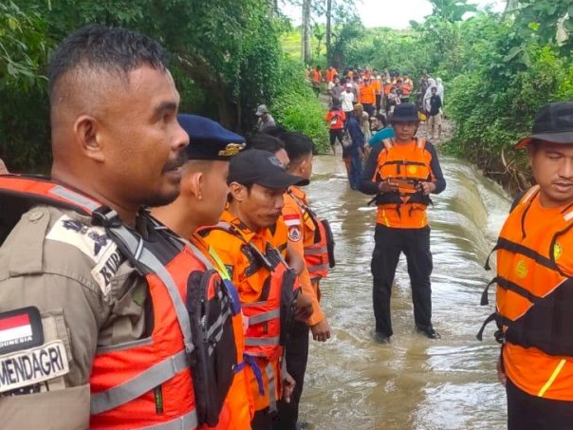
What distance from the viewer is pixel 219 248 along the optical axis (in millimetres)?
2900

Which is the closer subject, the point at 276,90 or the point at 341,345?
the point at 341,345

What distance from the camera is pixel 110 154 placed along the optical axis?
1.49 metres

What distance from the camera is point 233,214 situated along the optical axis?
321cm

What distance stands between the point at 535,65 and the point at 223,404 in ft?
51.4

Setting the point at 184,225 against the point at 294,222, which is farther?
the point at 294,222

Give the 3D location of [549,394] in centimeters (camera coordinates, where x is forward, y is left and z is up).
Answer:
(261, -108, -74)

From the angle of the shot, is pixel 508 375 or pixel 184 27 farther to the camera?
pixel 184 27

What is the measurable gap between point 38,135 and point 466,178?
1041 cm

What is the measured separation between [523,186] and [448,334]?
29.2 feet

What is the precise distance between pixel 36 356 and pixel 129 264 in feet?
0.88

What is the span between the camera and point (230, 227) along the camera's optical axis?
2.97 meters

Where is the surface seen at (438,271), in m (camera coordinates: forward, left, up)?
(8.15, -1.94, -0.72)

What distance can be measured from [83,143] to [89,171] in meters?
0.07

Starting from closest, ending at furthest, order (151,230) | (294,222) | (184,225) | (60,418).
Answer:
1. (60,418)
2. (151,230)
3. (184,225)
4. (294,222)

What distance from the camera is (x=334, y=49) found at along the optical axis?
35047 millimetres

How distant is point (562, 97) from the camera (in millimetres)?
14109

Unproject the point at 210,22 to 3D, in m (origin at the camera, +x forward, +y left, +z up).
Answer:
(13.09, 1.51, 3.83)

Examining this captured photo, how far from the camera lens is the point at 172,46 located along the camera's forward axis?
45.9 feet

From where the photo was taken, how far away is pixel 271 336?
3066mm

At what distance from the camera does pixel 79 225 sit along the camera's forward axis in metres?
1.37

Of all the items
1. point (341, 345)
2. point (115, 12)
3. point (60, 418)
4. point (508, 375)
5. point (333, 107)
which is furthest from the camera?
point (333, 107)

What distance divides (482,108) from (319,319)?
1459 cm
